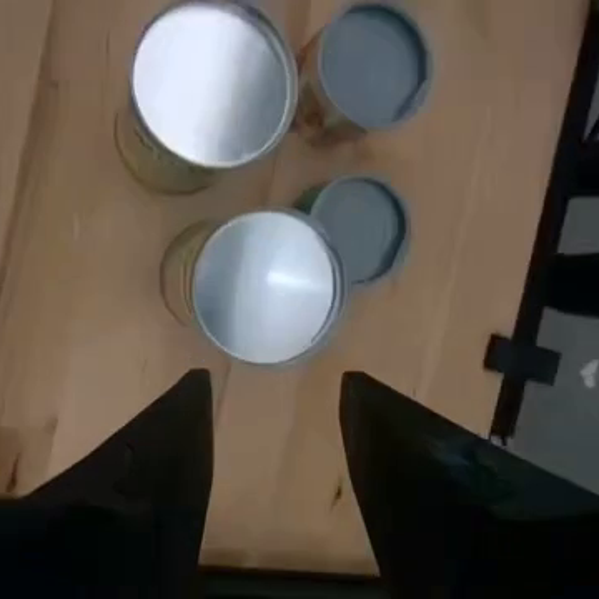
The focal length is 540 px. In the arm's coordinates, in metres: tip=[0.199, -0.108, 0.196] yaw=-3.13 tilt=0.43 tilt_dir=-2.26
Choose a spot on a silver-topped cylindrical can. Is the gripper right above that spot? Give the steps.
Silver-topped cylindrical can: at (207, 113)
Where the gripper would land: (150, 328)
Gap right in the image ≈ 0.010 m
Gap up in the image ≈ 0.093 m
Image right, in the arm's axes = (cos(yaw), sin(yaw)) = (cos(-3.13), sin(-3.13)) = (-1.000, -0.012)
Image up, in the arm's axes = (-sin(yaw), cos(yaw)) = (0.012, -1.000)
Move = gap right × image right + gap up × image up = 0.010 × (-1.000, -0.012) + 0.093 × (0.012, -1.000) = (-0.009, -0.093) m
New position = tip + move = (0.199, -0.108) + (-0.009, -0.093) = (0.190, -0.201) m
Length of the move = √((-0.009)² + (-0.093)²) = 0.093 m
Lined up (within 0.02 m)? 0.093 ≥ 0.02, so no
